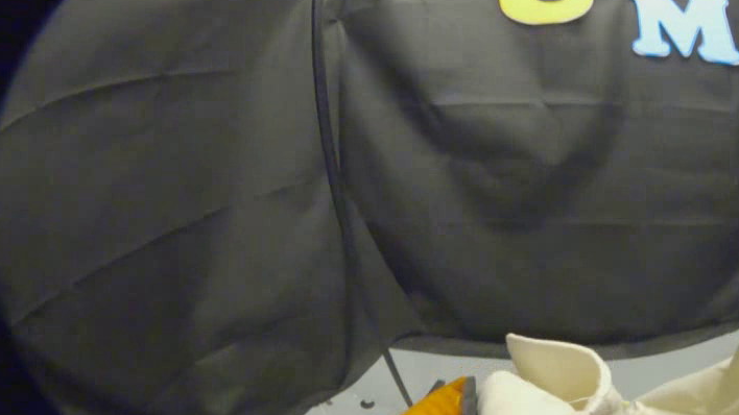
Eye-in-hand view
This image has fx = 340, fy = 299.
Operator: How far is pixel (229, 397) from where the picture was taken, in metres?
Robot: About 0.727 metres.
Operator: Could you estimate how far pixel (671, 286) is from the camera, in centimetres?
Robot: I'd say 64.8 centimetres.
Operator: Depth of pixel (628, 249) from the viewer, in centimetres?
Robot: Looks like 68.8 centimetres.
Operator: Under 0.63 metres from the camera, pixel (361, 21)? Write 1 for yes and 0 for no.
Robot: 0
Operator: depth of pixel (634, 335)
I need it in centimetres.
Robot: Roughly 75.0 centimetres.
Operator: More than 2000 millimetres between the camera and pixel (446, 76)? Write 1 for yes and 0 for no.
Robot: 0
